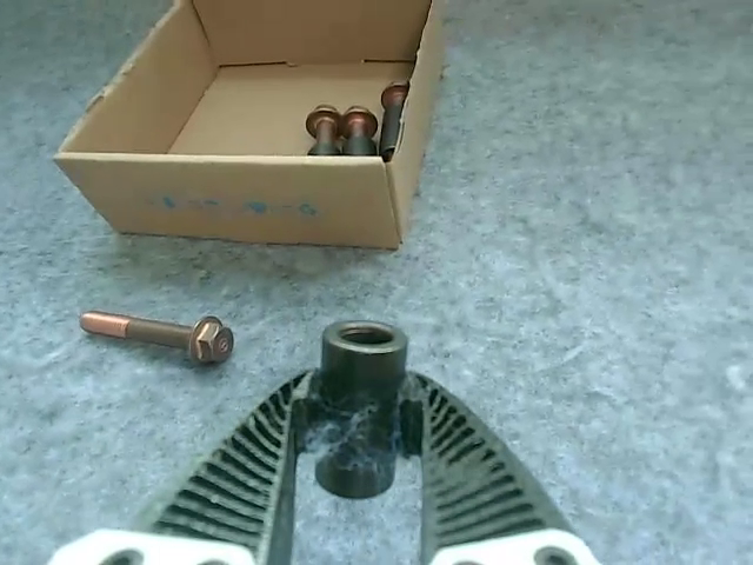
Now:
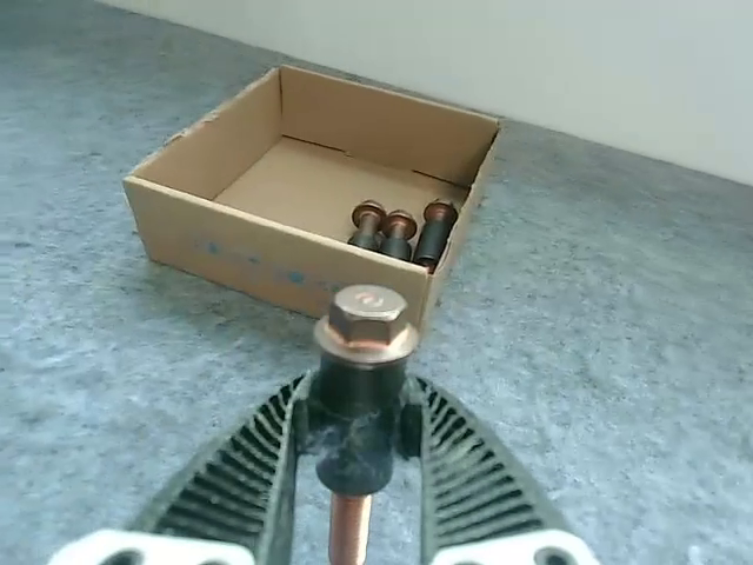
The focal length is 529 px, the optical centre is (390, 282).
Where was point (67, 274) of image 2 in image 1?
[44, 270]
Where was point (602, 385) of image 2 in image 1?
[608, 228]
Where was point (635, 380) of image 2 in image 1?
[644, 213]
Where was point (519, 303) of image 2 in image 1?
[504, 168]
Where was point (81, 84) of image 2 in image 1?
[10, 77]
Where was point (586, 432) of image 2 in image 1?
[598, 281]
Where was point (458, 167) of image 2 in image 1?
[408, 43]
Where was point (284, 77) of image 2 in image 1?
out of view
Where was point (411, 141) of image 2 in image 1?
[350, 27]
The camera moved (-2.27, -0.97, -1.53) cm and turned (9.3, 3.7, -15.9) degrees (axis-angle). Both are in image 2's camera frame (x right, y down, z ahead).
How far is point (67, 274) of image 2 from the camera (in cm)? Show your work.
In image 1: (44, 270)
Lens distortion: small
With the camera's turn undone = (44, 270) rotated by (-9.3, -3.7, 15.9) degrees = (1, 253)
Disparity in x = 1 − 67 = -66 px
Pixels from centre = 1 − 390 = -389 px
Depth = (focal length × move right − pixels from centre × move ahead) / disparity = (529 × (-2.27) − (-389) × (-1.53)) / (-66) = (-1200.83 − 595.17) / (-66) = -1796 / (-66) = 27.2 cm
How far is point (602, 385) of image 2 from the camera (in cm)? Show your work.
In image 1: (608, 228)
Lens distortion: small
With the camera's turn undone = (608, 228) rotated by (-9.3, -3.7, 15.9) degrees = (565, 369)
Disparity in x = 565 − 602 = -37 px
Pixels from centre = 565 − 390 = 175 px
Depth = (focal length × move right − pixels from centre × move ahead) / disparity = (529 × (-2.27) − 175 × (-1.53)) / (-37) = (-1200.83 − (-267.75)) / (-37) = -933.08 / (-37) = 25.2 cm
